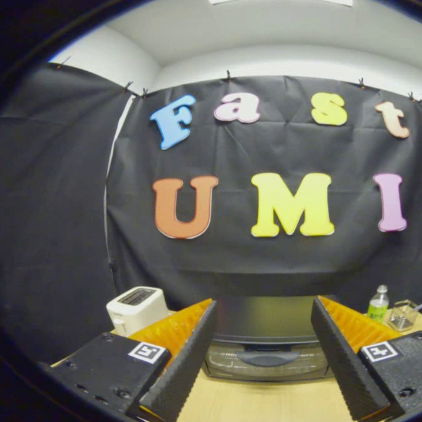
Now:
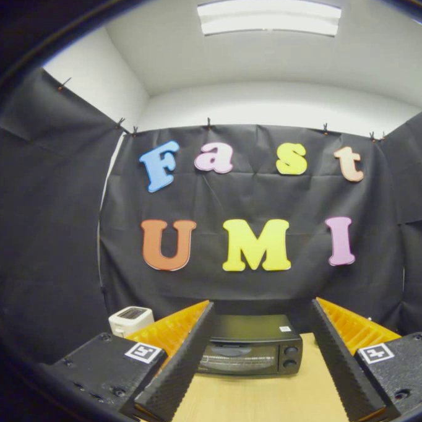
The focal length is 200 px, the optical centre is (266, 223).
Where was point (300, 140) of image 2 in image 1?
[336, 91]
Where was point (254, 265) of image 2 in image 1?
[289, 229]
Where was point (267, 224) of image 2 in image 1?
[305, 179]
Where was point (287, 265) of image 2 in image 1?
[330, 230]
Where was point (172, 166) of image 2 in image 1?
[188, 120]
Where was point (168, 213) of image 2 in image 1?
[185, 170]
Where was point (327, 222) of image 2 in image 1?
[375, 179]
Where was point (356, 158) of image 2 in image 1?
[399, 114]
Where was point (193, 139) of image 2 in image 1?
[211, 92]
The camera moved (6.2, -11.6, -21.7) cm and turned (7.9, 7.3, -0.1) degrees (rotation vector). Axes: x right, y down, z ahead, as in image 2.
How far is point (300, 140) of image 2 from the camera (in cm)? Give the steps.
Match in image 1: (336, 91)
Lens distortion: too large to triangulate
Depth ≈ 131.3 cm
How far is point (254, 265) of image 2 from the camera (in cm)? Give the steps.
Match in image 1: (289, 229)
Lens distortion: too large to triangulate
Depth ≈ 106.8 cm
